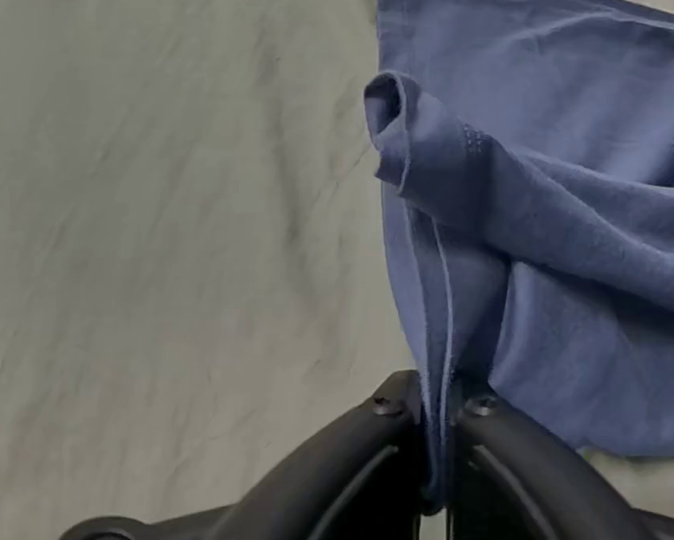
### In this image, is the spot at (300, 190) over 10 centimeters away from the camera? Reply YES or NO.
YES

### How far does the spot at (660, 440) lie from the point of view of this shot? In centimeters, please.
~14.5 centimeters

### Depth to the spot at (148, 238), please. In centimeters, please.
~18.8 centimeters

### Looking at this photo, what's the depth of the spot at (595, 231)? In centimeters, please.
~14.7 centimeters

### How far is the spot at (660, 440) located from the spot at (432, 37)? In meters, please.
~0.238 meters

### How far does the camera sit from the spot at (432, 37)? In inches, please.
~9.1 inches

